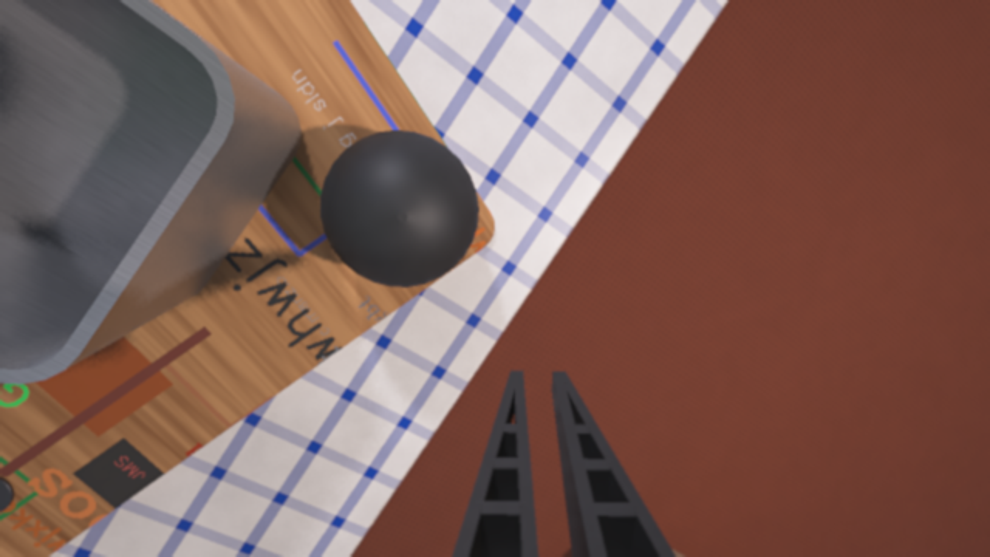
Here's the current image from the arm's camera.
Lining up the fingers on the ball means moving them 5 centimetres left and 3 centimetres up.
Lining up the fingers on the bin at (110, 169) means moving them 18 centimetres left and 4 centimetres up.
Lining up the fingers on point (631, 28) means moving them 6 centimetres right and 9 centimetres up.
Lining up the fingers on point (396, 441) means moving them 7 centimetres left and 12 centimetres down.
